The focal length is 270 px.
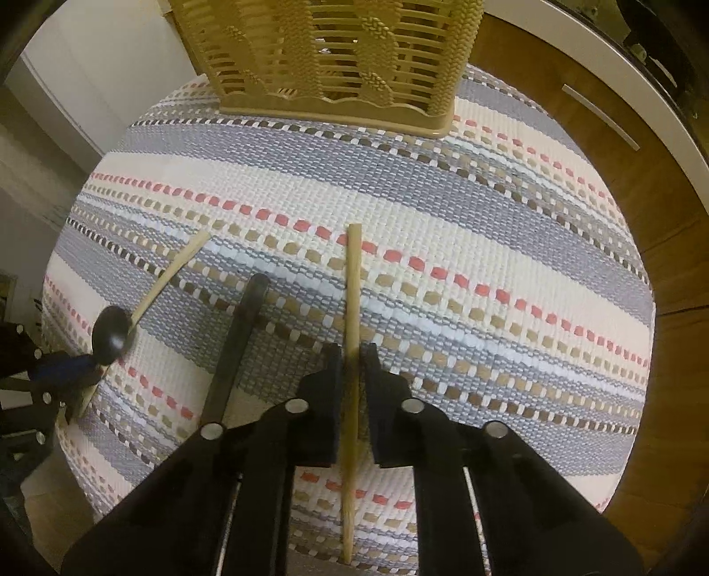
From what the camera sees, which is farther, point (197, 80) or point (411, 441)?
point (197, 80)

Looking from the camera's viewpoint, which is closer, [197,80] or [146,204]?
[146,204]

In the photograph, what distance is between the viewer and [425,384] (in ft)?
0.408

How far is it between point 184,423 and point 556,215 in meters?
0.268

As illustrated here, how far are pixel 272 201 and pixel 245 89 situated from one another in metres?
0.095

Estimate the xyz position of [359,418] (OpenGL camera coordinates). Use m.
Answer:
(0.003, -0.063, -0.122)

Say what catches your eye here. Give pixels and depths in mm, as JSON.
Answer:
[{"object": "tan slotted basket", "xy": [329, 56], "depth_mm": 110}, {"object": "dark grey utensil", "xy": [235, 349], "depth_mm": 130}, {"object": "round wooden table", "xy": [473, 354], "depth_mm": 127}]

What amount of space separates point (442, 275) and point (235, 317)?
0.110m

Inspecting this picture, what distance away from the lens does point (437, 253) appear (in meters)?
0.139

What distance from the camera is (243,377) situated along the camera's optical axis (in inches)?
5.01

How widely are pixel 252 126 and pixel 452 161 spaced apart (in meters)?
0.142

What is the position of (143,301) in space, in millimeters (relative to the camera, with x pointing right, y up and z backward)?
(-134, -8, -137)

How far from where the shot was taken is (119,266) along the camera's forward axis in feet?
0.473

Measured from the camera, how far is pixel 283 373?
0.128 metres

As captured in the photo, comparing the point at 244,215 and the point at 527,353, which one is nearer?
the point at 527,353

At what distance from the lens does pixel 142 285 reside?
14.0 cm

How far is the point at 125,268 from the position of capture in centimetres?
14.4

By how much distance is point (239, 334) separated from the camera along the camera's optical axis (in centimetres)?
13.2
